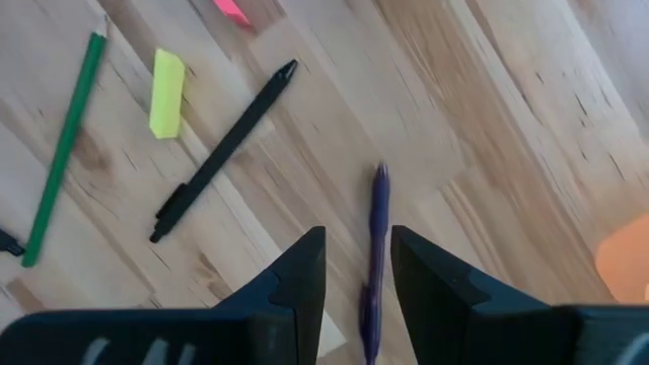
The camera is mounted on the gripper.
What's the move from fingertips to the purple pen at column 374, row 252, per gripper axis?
1.7 cm right / 5.9 cm down / 8.4 cm forward
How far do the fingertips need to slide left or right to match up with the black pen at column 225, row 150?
7.5 cm left
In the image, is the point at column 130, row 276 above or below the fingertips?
below
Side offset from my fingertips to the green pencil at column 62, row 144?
18.0 cm left
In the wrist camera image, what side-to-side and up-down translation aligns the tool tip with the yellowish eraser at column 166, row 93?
10.5 cm left / 3.8 cm up
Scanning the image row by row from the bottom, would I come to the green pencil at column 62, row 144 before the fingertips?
no
